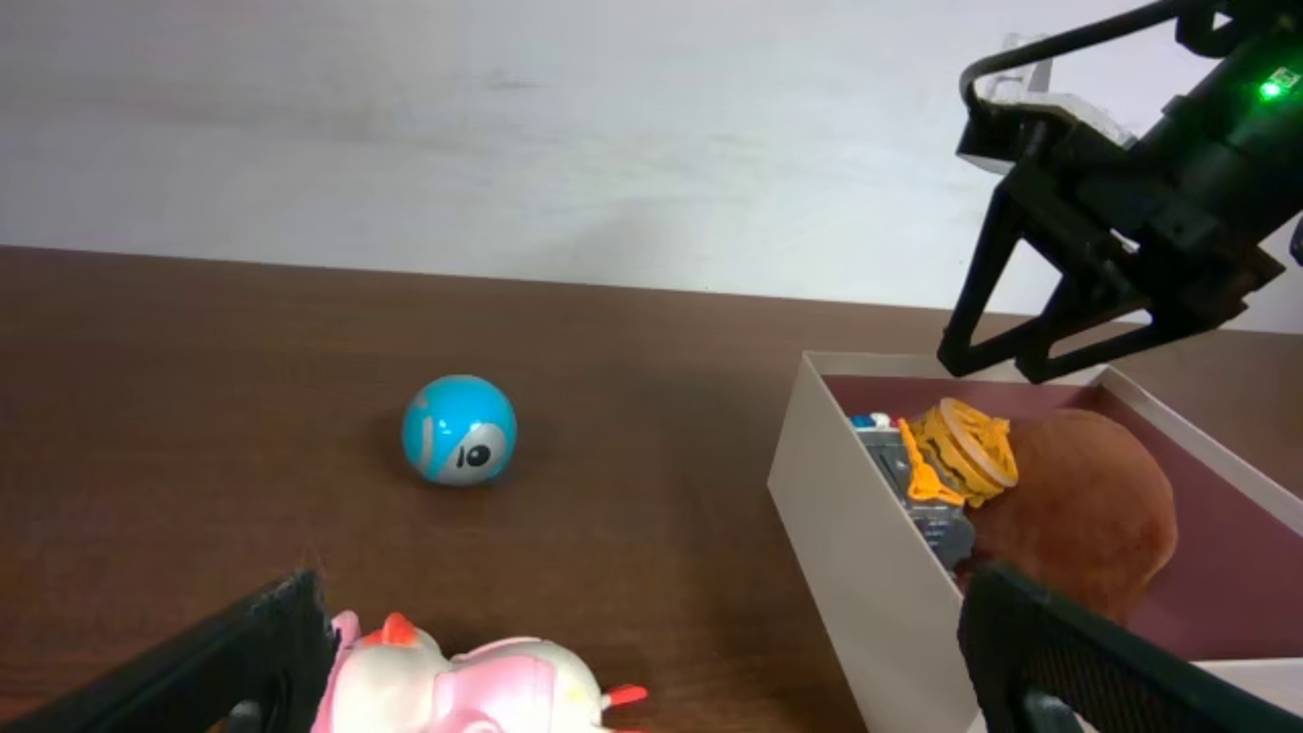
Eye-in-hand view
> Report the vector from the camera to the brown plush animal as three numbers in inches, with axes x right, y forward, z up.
7.7, 11.9, -2.9
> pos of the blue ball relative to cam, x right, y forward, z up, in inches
-3.9, 13.1, -1.0
